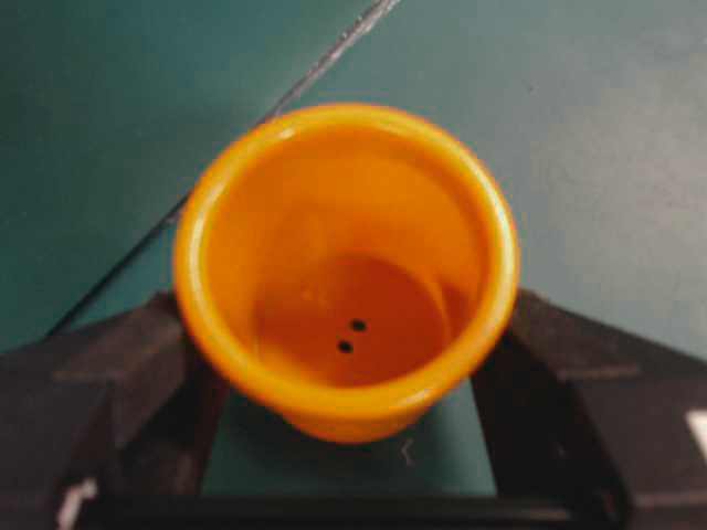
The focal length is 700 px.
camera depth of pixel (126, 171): 172 millimeters
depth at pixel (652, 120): 173 millimeters
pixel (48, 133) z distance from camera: 179 millimeters
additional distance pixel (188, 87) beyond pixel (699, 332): 36 millimeters
